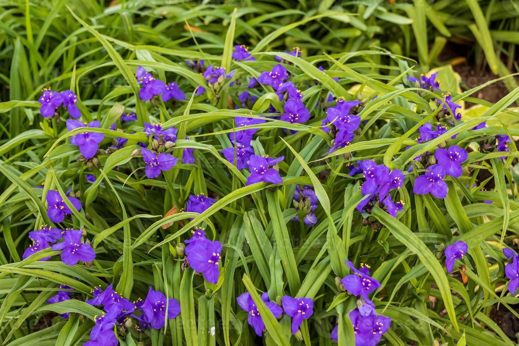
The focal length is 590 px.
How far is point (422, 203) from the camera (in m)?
0.705
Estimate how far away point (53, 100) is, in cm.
82.5
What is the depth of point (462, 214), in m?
0.689
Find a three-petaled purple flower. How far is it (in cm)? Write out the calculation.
Location: (207, 261)
Opposite edges: (207, 244), (208, 281)
Span in pixels = √((208 - 207)² + (281 - 244)²) = 37 px
Real span ≈ 4.1 cm
Distance = focal length · real span / span in pixels = 590 · 4.1 / 37 = 65.4 cm
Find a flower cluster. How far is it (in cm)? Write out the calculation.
Location: (379, 186)
Opposite edges: (366, 160), (395, 216)
Span in pixels = √((395 - 366)² + (216 - 160)²) = 63 px
Real span ≈ 7.2 cm
Distance = focal length · real span / span in pixels = 590 · 7.2 / 63 = 67.4 cm
